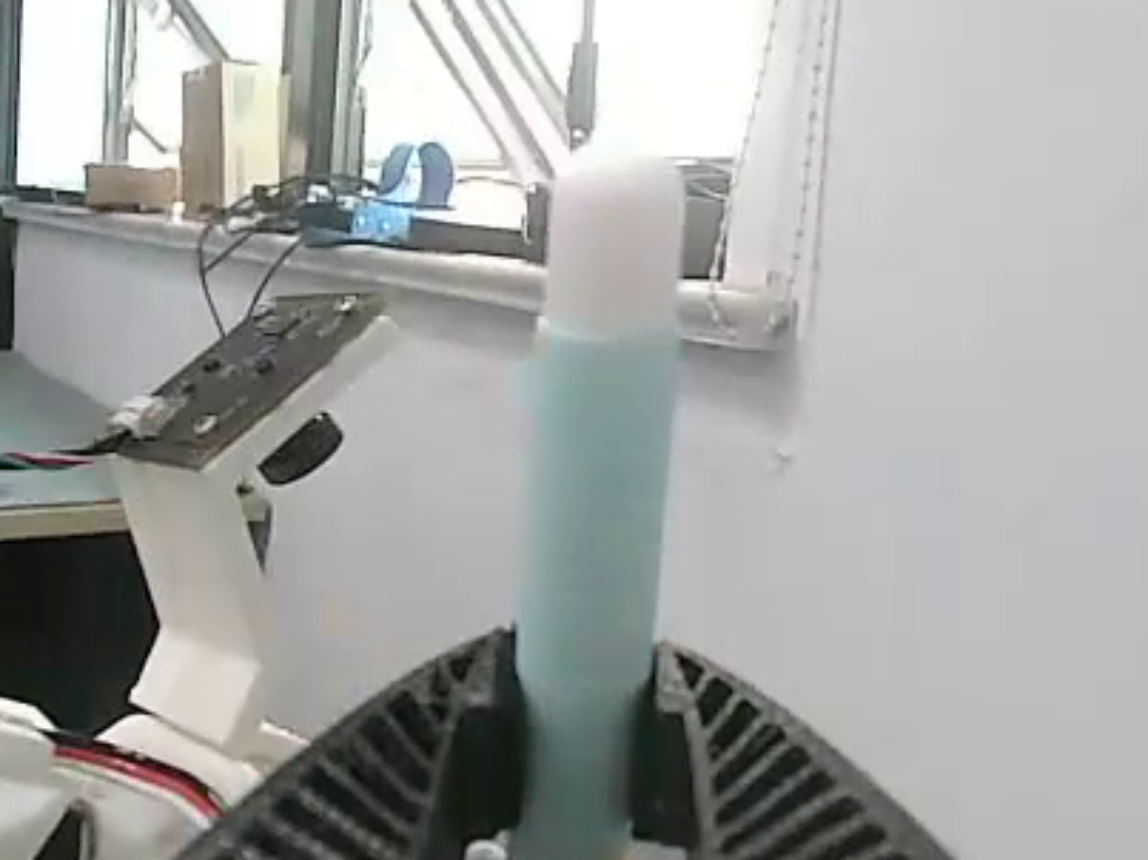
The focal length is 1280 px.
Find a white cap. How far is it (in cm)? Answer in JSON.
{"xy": [619, 200], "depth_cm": 10.4}
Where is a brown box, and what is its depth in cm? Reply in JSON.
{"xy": [112, 186], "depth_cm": 203.2}
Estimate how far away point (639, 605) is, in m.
0.117
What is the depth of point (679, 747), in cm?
11.3
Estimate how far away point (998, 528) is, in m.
0.651
